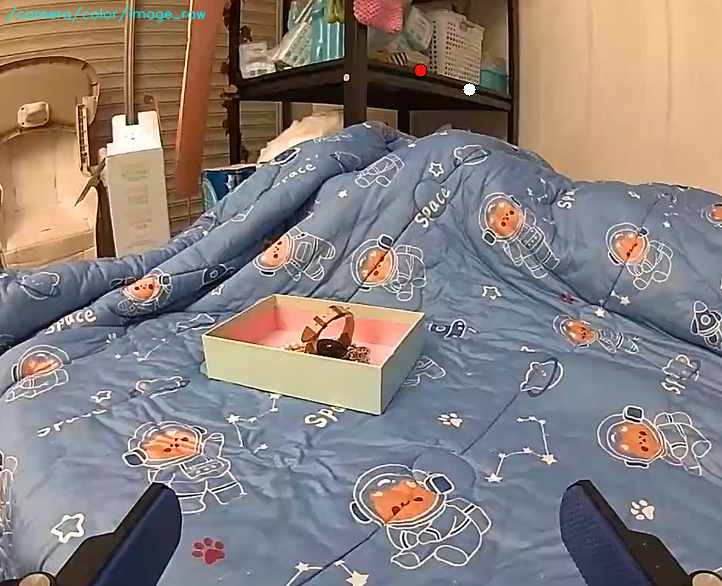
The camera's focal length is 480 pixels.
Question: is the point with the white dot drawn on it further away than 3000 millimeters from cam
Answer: no

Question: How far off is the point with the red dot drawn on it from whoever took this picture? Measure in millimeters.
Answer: 1091 millimeters

